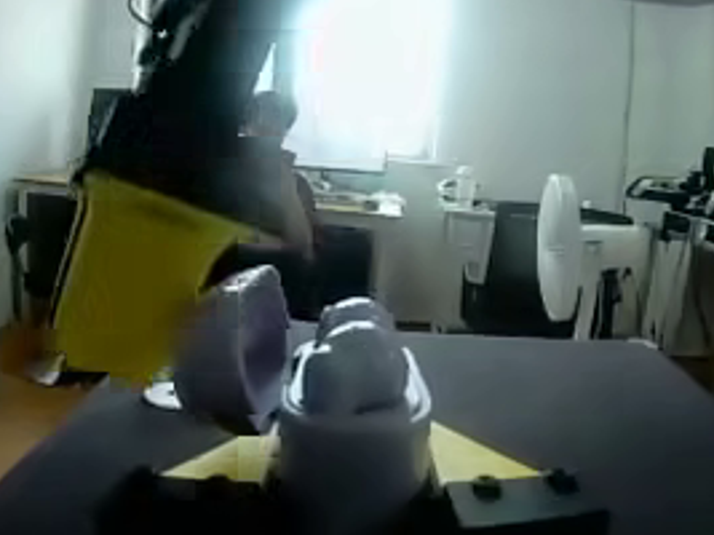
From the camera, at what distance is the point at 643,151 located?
278.5cm

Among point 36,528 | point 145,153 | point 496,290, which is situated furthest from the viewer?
point 496,290

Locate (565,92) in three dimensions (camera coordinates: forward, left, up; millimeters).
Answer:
(2765, -1124, 918)

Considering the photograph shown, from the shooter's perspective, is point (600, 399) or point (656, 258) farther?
point (656, 258)

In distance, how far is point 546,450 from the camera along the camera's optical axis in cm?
46.8

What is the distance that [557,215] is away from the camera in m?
1.188

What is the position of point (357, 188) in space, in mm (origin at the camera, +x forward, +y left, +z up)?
(2540, 0, 357)

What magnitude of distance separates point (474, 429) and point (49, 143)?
8.749ft

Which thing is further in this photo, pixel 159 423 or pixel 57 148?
pixel 57 148

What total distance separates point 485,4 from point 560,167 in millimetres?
956

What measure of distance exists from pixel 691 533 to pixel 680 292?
7.281ft

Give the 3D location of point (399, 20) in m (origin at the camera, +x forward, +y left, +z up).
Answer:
(2.678, -0.223, 1.259)

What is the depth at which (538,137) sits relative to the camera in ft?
9.227

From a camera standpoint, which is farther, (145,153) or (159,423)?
(159,423)

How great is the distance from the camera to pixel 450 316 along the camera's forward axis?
2.679m

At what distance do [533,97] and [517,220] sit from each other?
4.399ft

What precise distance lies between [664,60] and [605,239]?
207.8cm

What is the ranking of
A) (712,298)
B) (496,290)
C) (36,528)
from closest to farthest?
(36,528)
(496,290)
(712,298)

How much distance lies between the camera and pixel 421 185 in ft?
8.555

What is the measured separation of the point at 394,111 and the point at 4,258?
6.706 feet

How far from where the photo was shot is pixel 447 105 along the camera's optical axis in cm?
278.2

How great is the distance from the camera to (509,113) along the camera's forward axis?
279.0 cm

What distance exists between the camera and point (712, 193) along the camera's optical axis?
1.767 m
